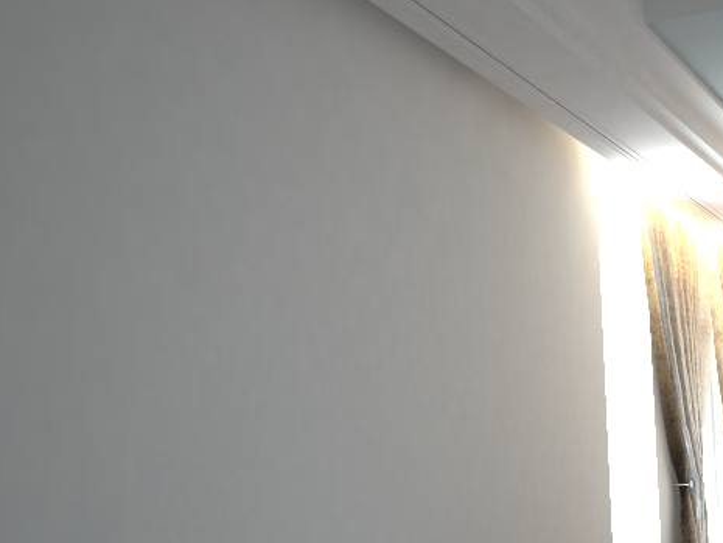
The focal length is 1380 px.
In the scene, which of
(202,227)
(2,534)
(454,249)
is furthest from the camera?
(454,249)

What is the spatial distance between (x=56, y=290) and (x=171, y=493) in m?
1.08

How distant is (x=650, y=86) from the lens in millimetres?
9595

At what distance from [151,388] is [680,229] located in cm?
852

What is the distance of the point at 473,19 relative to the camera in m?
7.90

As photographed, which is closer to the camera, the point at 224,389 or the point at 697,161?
the point at 224,389

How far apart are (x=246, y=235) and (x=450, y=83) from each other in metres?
2.82

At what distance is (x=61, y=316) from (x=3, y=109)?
81cm

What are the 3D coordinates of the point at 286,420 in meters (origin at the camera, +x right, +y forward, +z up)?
(-0.37, 6.81, -0.74)

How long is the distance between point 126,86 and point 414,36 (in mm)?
3026

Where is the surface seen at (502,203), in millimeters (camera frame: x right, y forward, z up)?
(992, 9632, 478)

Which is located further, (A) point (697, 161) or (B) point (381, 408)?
(A) point (697, 161)

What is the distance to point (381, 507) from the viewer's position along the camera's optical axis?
760cm

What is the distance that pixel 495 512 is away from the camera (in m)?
8.98

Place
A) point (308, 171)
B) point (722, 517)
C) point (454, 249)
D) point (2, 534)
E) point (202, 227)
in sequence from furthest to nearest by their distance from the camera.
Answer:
point (722, 517), point (454, 249), point (308, 171), point (202, 227), point (2, 534)

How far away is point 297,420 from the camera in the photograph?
22.7 feet

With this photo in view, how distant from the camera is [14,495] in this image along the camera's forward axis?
16.7 feet

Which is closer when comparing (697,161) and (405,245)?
(405,245)

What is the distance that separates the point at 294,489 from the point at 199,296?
117cm

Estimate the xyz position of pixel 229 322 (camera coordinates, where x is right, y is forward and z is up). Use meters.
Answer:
(-0.61, 6.45, -0.24)

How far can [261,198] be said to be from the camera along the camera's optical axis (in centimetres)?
682

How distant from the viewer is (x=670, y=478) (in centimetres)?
1273

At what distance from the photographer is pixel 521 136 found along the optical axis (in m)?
10.1
